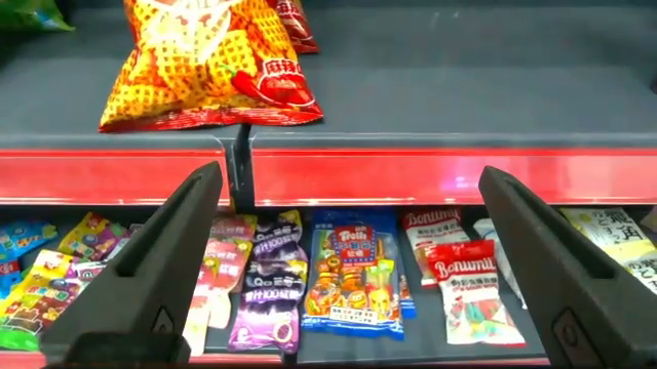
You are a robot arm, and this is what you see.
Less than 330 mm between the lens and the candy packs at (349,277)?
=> no
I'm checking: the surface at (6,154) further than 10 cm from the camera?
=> yes
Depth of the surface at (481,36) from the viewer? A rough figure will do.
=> roughly 32 cm
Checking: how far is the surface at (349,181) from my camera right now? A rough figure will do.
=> roughly 20 cm
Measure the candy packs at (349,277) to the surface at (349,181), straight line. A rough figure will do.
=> roughly 30 cm
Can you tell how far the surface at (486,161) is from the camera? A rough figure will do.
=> roughly 20 cm
